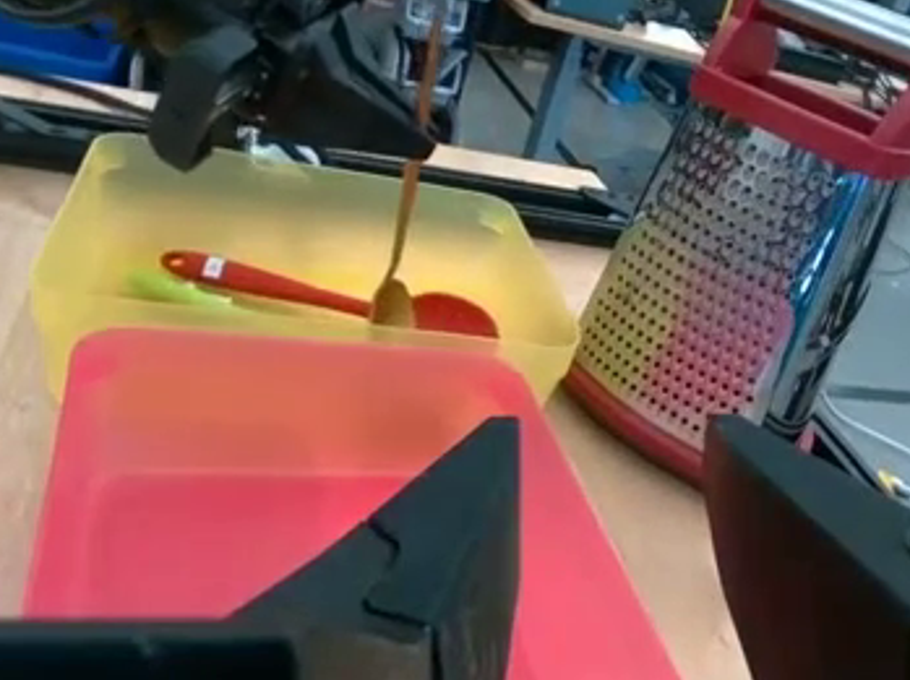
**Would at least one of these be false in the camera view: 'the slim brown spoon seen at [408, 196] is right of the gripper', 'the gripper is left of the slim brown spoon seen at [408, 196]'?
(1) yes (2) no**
1

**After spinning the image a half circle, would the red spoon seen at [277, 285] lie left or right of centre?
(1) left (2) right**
2

